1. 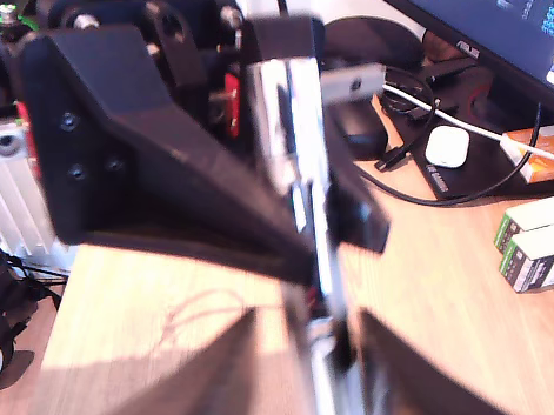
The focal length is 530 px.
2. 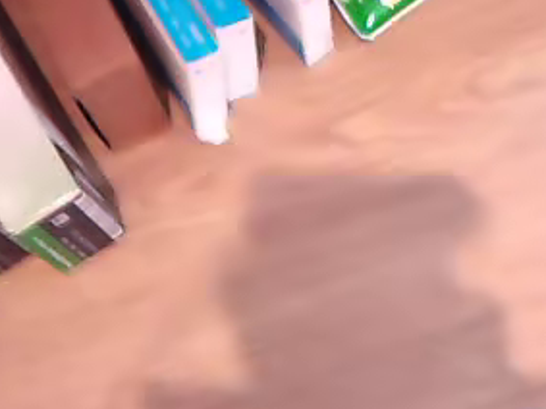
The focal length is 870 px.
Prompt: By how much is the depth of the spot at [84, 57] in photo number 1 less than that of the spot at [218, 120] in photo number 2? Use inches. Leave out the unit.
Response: 11

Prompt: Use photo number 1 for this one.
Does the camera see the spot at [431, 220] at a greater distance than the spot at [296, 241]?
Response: yes

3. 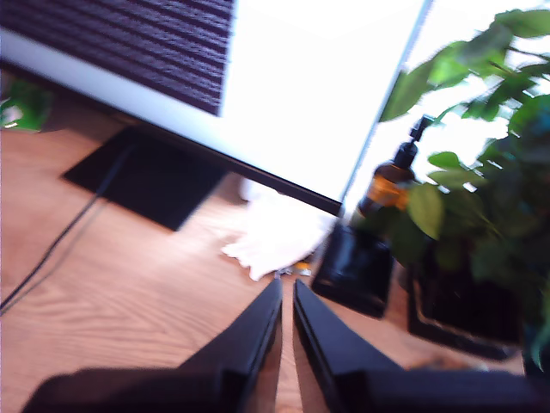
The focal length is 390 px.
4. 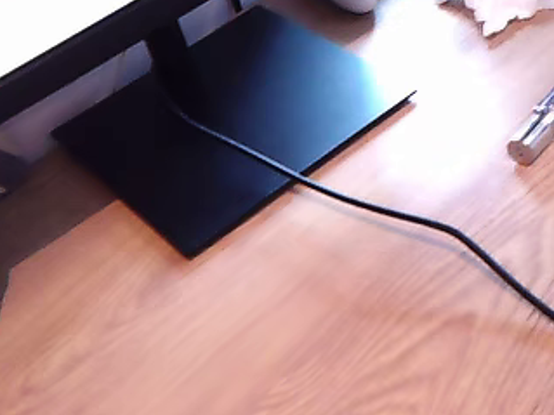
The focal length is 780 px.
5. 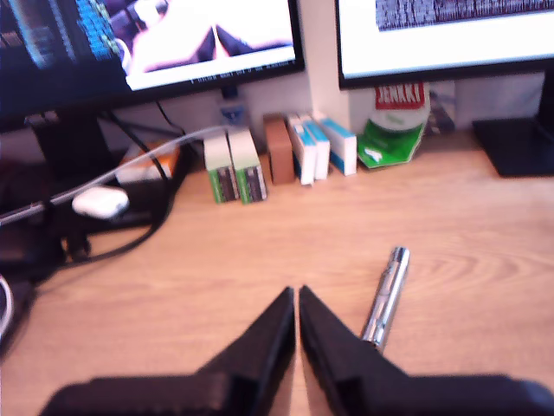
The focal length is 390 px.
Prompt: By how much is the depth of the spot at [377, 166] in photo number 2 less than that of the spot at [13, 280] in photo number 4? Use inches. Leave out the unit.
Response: 4

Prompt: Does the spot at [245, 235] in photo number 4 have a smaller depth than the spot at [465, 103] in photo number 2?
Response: no

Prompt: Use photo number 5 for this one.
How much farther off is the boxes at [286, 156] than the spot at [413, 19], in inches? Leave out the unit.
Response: 3

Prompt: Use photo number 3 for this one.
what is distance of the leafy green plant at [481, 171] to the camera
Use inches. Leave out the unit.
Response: 14

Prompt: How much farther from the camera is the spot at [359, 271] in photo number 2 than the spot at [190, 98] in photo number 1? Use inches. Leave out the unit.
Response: 8

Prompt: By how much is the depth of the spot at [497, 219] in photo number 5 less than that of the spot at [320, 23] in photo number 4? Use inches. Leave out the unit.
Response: 9

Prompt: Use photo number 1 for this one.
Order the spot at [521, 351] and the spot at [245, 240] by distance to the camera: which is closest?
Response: spot at [245, 240]

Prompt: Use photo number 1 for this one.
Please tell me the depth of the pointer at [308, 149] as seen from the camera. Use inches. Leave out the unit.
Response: 5

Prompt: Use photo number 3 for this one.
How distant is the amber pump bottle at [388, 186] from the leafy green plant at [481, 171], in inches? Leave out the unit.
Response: 5

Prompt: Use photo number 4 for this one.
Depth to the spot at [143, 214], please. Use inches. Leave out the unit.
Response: 19

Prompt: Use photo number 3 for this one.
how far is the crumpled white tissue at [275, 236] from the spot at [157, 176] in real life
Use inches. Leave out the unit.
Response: 8

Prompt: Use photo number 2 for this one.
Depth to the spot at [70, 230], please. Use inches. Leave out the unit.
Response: 15

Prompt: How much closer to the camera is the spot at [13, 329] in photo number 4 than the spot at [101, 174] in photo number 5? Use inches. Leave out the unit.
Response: 4

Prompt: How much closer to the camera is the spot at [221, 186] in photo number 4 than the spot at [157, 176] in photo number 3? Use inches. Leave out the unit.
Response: 3

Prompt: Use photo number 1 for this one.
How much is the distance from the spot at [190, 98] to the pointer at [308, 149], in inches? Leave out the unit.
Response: 2

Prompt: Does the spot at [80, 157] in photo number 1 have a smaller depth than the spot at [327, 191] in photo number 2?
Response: yes

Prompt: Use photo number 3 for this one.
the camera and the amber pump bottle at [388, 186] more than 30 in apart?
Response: no

